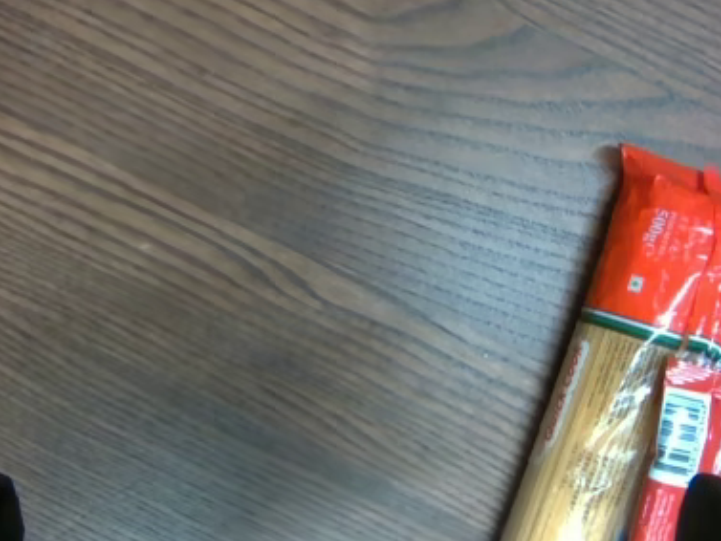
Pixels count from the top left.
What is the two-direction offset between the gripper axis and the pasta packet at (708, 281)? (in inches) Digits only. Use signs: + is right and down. [5.1, 0.8]
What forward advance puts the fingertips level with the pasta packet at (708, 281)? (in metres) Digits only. 0.125
